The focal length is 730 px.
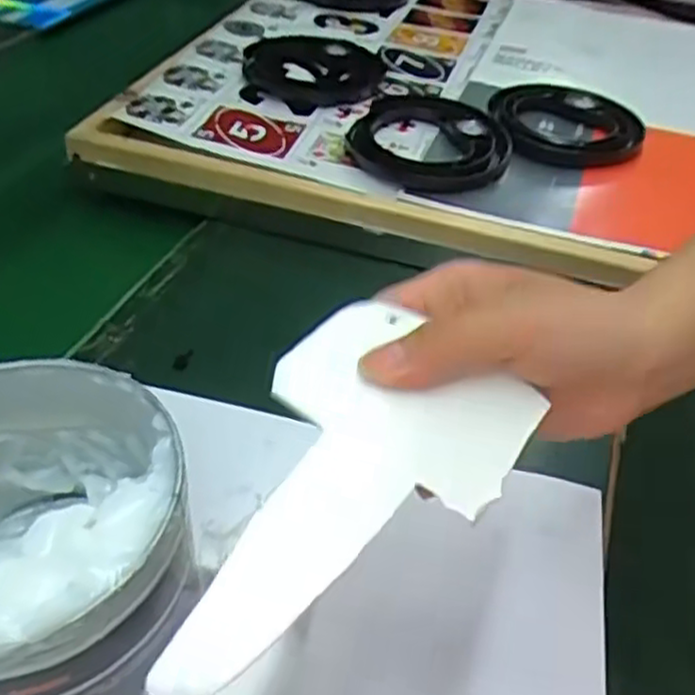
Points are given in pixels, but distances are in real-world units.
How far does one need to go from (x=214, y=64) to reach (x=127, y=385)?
44.8 cm

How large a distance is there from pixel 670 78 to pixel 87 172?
2.393 feet

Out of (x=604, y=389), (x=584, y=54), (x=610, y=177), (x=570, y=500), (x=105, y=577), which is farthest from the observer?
(x=584, y=54)

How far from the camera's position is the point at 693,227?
2.170ft

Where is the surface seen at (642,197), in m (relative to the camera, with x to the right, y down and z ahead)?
(0.255, -0.130, 0.632)

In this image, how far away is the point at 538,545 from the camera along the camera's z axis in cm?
38.0

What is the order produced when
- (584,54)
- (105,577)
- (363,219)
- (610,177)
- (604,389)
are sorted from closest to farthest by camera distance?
1. (105,577)
2. (604,389)
3. (363,219)
4. (610,177)
5. (584,54)

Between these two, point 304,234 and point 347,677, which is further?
point 304,234

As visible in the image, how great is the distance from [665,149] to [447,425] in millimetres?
482

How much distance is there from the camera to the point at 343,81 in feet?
2.16

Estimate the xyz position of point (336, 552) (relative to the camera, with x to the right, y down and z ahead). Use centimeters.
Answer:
(-0.3, 6.0, 21.5)

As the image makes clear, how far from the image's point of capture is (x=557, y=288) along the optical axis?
27.2cm

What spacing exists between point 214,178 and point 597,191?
31.6 centimetres

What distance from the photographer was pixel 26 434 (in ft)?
1.12

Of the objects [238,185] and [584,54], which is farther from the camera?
[584,54]

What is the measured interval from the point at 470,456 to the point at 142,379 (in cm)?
26.3

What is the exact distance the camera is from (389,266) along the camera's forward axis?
546 mm

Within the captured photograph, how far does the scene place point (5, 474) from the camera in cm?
34.7

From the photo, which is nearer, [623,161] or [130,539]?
[130,539]

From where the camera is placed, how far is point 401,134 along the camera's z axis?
1.982ft

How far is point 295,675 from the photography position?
300 mm

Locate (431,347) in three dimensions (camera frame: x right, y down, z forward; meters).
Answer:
(0.029, 0.000, 0.252)

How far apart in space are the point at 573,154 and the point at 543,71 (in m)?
0.16
